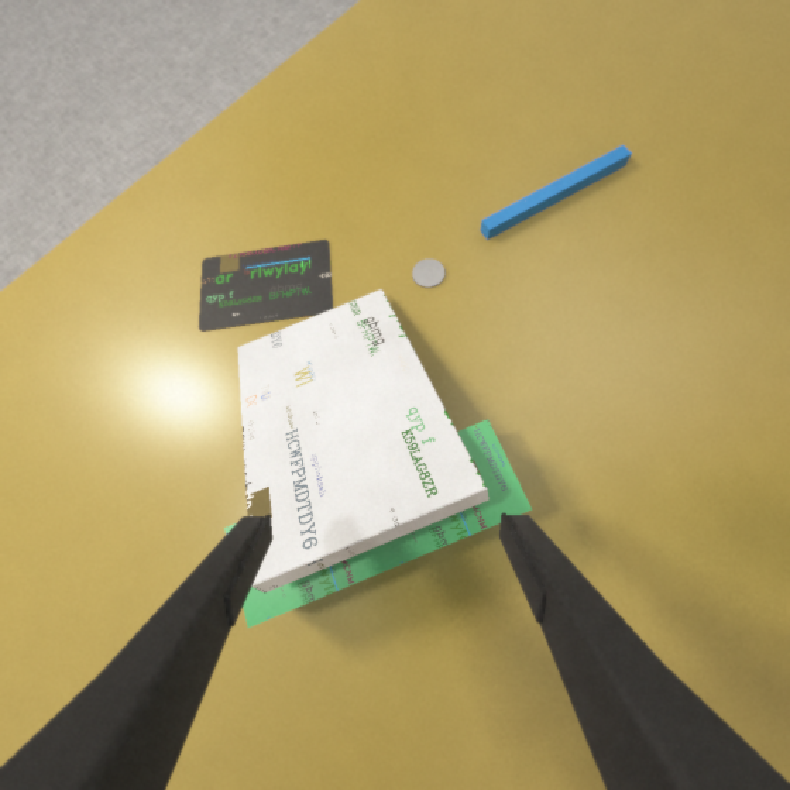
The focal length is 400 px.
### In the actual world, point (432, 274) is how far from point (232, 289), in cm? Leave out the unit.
12.8

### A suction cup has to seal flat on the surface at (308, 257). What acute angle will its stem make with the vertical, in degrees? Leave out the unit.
0

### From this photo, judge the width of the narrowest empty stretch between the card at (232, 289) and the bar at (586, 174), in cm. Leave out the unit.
9.6

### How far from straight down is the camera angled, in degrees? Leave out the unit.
18

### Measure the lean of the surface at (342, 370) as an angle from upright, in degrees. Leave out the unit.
67

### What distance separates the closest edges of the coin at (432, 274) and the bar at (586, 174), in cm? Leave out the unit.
3.3

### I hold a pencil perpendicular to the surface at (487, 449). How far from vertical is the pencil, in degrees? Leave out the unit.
0

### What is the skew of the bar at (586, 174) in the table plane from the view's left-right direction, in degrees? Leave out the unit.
29

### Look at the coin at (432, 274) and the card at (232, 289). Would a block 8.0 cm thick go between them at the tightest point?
No.

